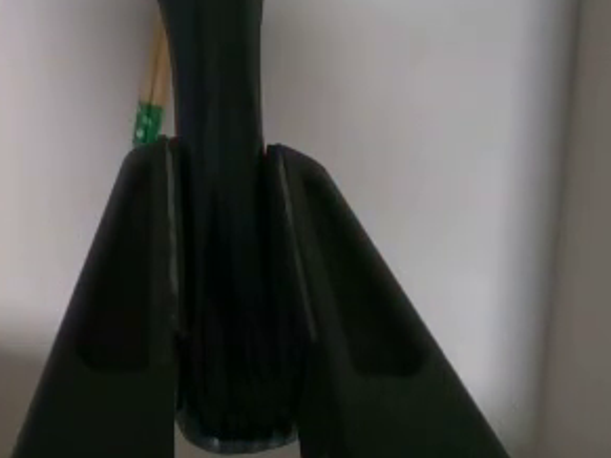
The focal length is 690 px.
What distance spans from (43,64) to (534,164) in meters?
0.281

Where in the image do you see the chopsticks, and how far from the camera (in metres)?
(150, 91), 0.380 metres

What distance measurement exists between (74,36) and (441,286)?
25.1 centimetres

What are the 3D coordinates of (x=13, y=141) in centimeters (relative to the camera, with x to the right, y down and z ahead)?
(-17.0, -5.0, 37.4)

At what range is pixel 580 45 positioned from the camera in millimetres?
387

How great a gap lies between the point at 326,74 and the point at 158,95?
96 millimetres

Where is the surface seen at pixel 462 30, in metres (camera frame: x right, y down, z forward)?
(0.086, -0.112, 0.399)

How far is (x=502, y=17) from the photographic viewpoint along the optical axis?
0.400 metres

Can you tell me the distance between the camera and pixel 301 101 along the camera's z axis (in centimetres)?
39.0

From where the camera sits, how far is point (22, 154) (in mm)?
375

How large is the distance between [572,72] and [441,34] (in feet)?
0.230

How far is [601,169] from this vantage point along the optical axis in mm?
347

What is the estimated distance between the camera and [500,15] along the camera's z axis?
0.400 metres

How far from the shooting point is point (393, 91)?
0.395 metres

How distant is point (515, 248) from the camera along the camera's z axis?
1.299ft
